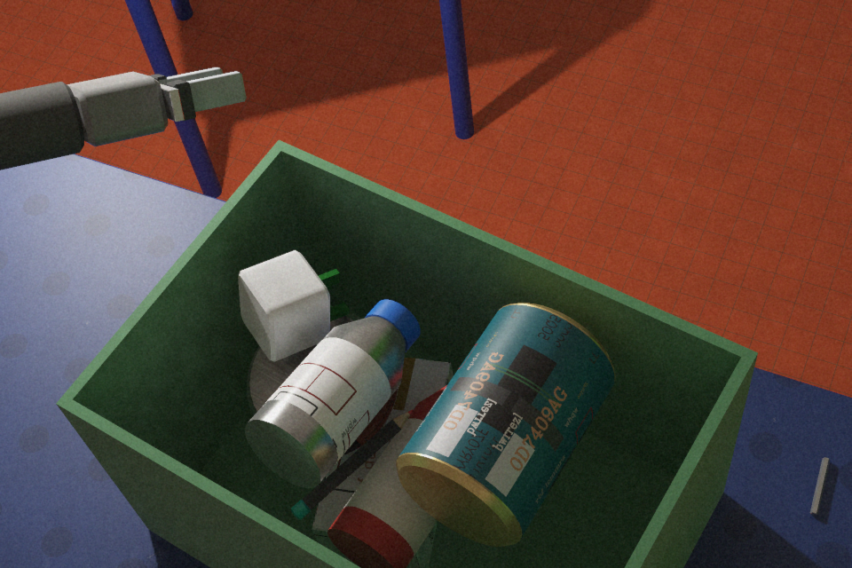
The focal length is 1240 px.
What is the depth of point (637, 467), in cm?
77.4
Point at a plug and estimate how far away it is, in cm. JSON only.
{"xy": [287, 304], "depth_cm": 67.8}
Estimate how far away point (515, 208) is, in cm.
174.6
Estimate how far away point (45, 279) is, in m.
0.904
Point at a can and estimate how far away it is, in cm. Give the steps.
Position in the image: (507, 423)
Edges: (442, 523), (576, 322)
Size in the image = sqrt((576 - 442)**2 + (523 - 322)**2) = 242 px
True size ~ 12.6 cm
Depth = focal length * true size / size in the image = 1240 * 12.6 / 242 = 64.6 cm
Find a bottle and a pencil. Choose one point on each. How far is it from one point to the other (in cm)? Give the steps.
Bottle: at (333, 395), depth ~ 63.6 cm
Pencil: at (350, 466), depth ~ 68.0 cm
Difference across the image ~ 4.3 cm
Depth difference = 68.0 - 63.6 = 4.4 cm
Distance = sqrt(difference across the image**2 + depth difference**2) = sqrt(4.3**2 + 4.4**2) = 6.2 cm
